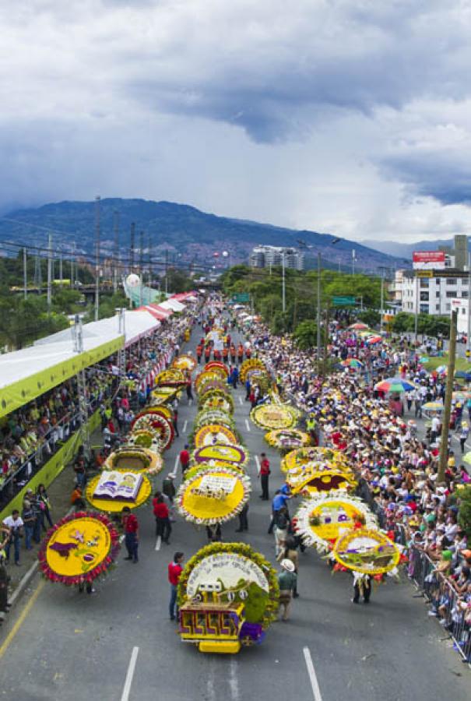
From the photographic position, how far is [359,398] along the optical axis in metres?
31.4

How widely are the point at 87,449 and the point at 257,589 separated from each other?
1326cm

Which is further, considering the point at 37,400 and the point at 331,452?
the point at 37,400

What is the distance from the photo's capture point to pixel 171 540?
56.1 feet

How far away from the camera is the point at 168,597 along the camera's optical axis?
45.7 ft

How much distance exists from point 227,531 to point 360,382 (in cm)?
2533

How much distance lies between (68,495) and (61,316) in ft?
114

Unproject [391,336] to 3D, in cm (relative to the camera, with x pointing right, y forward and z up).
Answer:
(1702, 7556, 157)

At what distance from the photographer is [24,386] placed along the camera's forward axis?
1778 centimetres

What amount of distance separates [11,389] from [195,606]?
7.80m

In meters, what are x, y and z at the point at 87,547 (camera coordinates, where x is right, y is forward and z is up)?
(-2.92, 13.64, -3.89)

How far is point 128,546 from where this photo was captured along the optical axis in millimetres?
15727

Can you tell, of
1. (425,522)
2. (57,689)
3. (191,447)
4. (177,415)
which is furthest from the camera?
(177,415)

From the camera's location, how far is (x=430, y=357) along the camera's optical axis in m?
53.0

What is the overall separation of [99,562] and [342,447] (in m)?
12.2

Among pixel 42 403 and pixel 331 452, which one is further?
pixel 42 403

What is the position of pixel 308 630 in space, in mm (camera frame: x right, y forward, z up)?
(1325, 12516, -5068)

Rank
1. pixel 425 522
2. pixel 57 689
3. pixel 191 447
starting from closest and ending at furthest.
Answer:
1. pixel 57 689
2. pixel 425 522
3. pixel 191 447

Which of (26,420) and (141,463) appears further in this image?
(26,420)

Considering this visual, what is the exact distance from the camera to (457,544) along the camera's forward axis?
13.6m

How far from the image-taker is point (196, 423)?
25.2m

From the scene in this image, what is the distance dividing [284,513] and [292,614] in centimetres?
317

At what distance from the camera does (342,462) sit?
20.1 m
